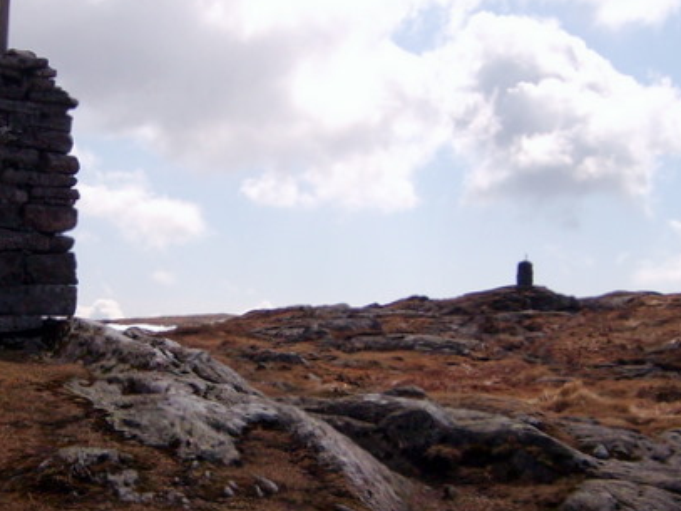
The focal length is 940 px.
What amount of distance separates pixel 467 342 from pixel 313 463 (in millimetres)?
25081

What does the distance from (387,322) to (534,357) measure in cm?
1019

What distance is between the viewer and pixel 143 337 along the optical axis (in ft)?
49.4

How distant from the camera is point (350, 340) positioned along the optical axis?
1374 inches

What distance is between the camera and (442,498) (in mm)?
12475

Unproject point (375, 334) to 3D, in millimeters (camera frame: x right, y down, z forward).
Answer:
(1324, 3096, 37217)

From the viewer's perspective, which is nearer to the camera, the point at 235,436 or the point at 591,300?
the point at 235,436

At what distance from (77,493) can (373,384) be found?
41.6ft

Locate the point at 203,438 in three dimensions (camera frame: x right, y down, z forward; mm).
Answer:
(-1602, 2138, 10827)

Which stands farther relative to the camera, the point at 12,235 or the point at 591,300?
the point at 591,300

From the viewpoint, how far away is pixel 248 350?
25.5 m

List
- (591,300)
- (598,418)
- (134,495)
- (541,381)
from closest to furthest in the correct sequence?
(134,495) < (598,418) < (541,381) < (591,300)

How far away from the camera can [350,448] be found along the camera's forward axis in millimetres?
12209

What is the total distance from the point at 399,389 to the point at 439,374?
358 inches

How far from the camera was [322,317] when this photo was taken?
4254 centimetres

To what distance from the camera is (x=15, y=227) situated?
49.3ft

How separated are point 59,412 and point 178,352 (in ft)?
9.85

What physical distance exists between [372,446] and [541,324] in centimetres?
2820

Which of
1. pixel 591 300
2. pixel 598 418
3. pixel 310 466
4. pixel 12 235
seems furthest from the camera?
pixel 591 300

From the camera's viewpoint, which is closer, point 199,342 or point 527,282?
point 199,342

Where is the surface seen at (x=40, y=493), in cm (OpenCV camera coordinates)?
(-300, 240, 909)

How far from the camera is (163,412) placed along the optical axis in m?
11.2

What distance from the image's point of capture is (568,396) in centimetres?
2051
